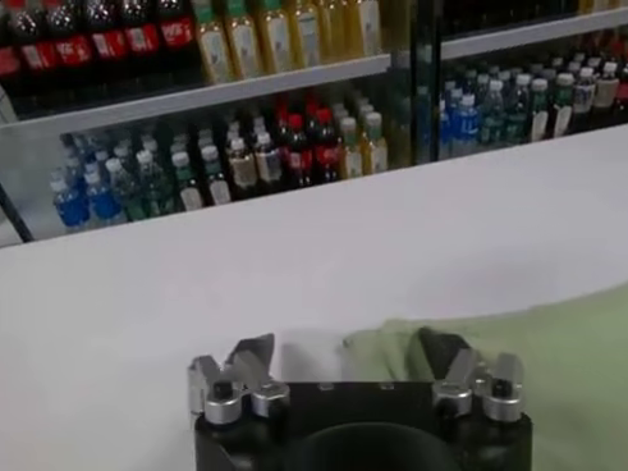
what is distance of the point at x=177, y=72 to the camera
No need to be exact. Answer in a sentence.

The depth is 956 mm.

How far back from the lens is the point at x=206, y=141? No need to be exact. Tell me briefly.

1102 mm from the camera.

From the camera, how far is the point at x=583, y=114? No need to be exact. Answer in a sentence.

It's 1199 mm away.

